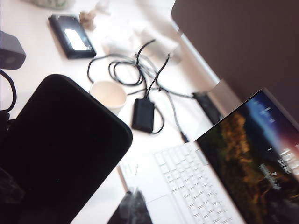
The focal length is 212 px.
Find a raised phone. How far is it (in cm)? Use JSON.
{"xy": [60, 150], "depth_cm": 16.1}
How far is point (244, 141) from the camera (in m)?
0.46
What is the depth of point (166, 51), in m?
0.69
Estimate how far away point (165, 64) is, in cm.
71.9
